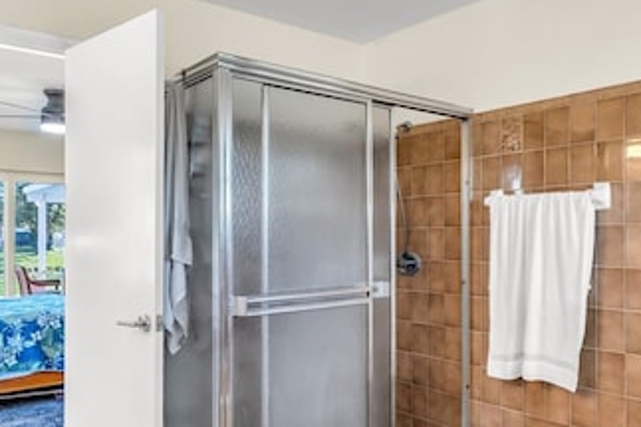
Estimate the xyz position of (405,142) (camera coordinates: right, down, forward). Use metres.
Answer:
(0.50, -0.40, 3.34)

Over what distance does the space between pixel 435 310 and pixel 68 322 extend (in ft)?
6.02

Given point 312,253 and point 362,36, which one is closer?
point 312,253

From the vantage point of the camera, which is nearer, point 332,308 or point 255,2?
point 332,308

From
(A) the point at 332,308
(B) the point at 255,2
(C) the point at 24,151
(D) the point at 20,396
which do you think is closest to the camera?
(A) the point at 332,308

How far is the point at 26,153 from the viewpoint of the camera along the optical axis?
20.9 ft

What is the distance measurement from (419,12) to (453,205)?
106 cm

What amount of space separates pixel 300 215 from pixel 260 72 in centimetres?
59

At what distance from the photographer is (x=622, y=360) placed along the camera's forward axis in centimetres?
236

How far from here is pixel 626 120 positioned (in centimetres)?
239

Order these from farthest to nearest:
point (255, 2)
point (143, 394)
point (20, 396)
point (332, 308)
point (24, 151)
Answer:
point (24, 151) > point (20, 396) > point (255, 2) > point (332, 308) > point (143, 394)

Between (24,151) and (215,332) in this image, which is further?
(24,151)

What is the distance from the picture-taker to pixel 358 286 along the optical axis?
8.47 ft

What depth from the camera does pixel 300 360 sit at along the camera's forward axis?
94.2 inches

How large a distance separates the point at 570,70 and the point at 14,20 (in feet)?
7.89

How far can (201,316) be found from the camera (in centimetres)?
223

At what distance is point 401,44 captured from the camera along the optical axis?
11.4 ft

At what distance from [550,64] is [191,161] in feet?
5.54

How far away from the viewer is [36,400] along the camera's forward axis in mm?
4585

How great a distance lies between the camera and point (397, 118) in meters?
3.35

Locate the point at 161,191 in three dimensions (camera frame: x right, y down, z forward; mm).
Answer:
(-568, -73, 2106)

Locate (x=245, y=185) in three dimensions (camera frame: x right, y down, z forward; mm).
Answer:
(-287, -102, 2246)

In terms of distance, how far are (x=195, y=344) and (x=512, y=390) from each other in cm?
154
